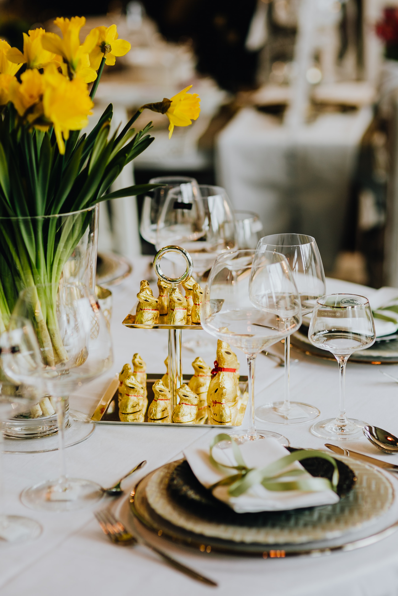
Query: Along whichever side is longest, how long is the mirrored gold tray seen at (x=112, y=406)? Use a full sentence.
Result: The longest side of the mirrored gold tray seen at (x=112, y=406) is approximately 192 mm.
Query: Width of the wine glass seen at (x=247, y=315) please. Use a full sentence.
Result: The width of the wine glass seen at (x=247, y=315) is 115 mm.
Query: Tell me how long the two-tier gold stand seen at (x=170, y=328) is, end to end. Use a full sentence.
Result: The longest side of the two-tier gold stand seen at (x=170, y=328) is approximately 207 mm.
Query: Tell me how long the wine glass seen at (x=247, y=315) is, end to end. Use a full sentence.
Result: At its longest, the wine glass seen at (x=247, y=315) measures roughly 221 mm.
